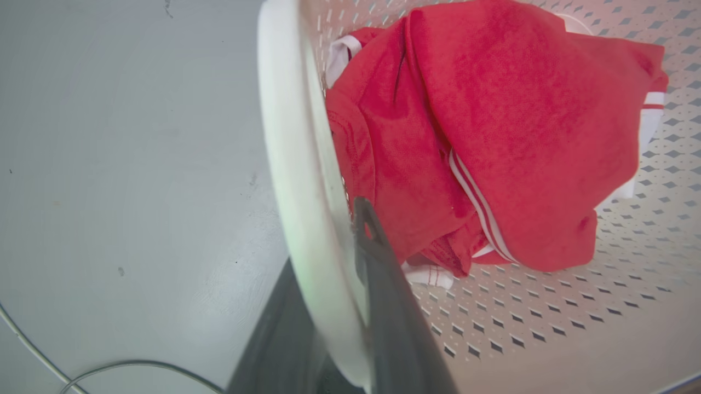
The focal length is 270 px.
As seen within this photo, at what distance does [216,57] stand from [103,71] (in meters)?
0.193

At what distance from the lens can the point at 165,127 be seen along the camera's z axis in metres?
0.435

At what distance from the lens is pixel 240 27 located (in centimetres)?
43.7

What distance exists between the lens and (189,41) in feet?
1.421

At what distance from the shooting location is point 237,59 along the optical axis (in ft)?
1.437

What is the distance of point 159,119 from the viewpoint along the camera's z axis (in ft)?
1.427

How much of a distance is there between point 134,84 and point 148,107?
4.5cm

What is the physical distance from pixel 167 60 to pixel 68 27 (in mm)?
184

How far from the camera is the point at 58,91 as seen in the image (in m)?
0.423

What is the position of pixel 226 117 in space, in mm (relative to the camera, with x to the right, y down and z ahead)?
(-203, -115, 437)

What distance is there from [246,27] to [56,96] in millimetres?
343

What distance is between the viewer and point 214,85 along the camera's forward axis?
1.436 ft

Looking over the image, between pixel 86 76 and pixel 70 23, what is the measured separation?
0.095 m

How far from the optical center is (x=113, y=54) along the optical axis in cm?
42.6

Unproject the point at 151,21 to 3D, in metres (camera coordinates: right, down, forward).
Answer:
(-0.330, -0.278, 0.427)

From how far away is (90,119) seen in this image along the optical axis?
42.9 centimetres

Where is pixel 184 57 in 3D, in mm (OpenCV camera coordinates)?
(-274, -216, 434)

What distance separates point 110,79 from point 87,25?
3.95 inches
